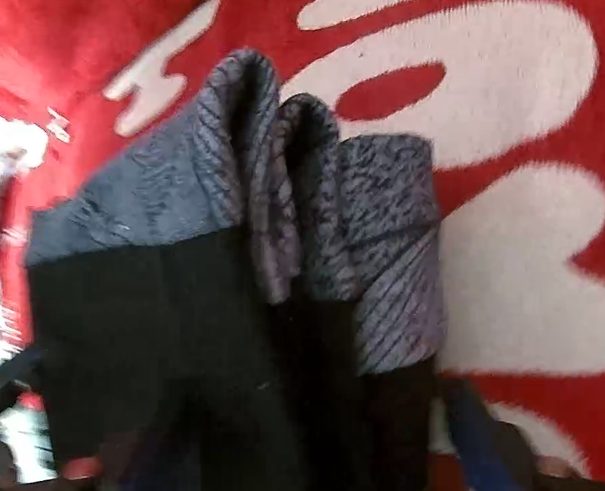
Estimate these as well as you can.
Q: How far apart are the surface at (343, 164) and the surface at (65, 410) in real space, point to point (centimeters)?
A: 20.4 cm.
Q: Who's closer to the camera, the surface at (150, 25) or the surface at (540, 171)?
A: The surface at (540, 171).
Q: Need depth of the surface at (518, 473) from the camera. [centimeters]
A: 6.5 cm.
Q: Measure the surface at (518, 473) to the surface at (508, 231), straight line. [centimeters]
A: 7.7 cm.
